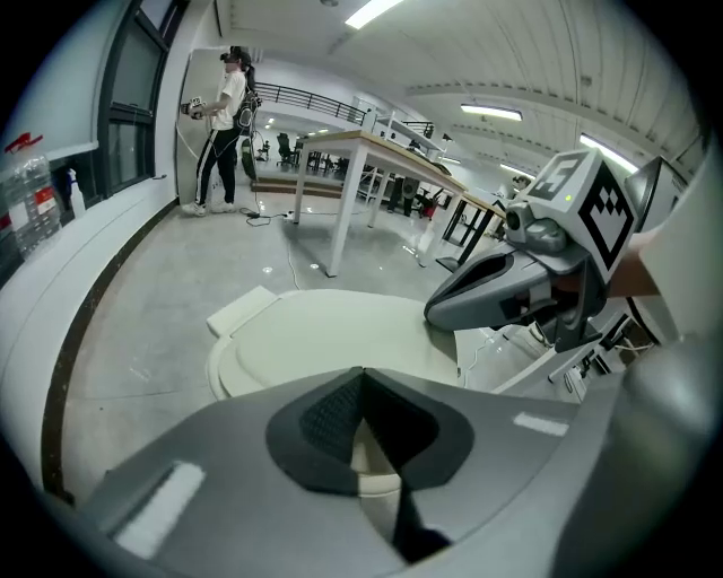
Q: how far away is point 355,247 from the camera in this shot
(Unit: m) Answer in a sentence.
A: The distance between the lens and point 355,247 is 1.40 metres.
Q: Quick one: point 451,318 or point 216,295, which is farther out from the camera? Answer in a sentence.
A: Comparing point 451,318 and point 216,295, the more distant object is point 216,295.
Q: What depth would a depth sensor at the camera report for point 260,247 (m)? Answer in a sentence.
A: Point 260,247 has a depth from the camera of 1.04 metres.
